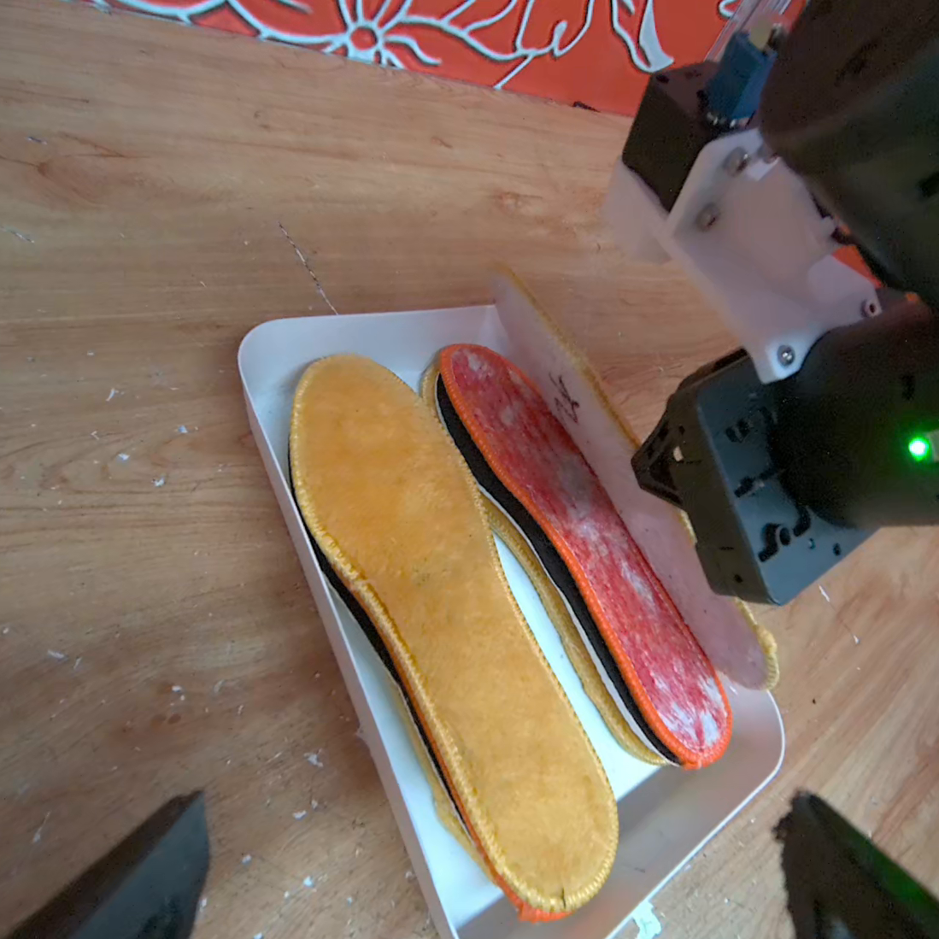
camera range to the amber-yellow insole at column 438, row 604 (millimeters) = 234
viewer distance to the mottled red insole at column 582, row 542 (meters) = 0.293
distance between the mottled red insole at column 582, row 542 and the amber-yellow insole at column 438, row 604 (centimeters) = 9.2
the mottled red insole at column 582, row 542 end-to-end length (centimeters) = 23.7
